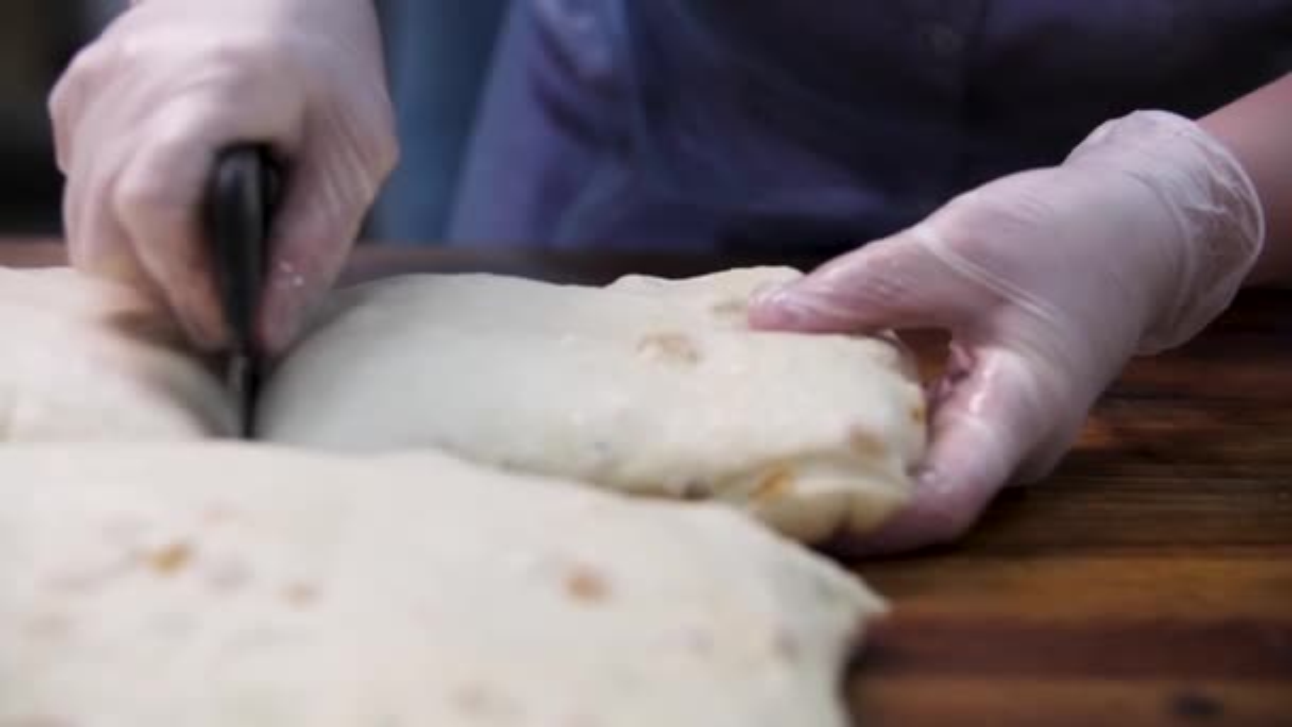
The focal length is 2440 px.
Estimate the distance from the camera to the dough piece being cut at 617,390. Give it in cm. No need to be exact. around 67 cm
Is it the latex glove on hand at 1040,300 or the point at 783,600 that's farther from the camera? the latex glove on hand at 1040,300
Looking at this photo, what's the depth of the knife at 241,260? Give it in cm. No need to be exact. around 67 cm
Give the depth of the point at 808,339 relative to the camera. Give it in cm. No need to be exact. around 70 cm
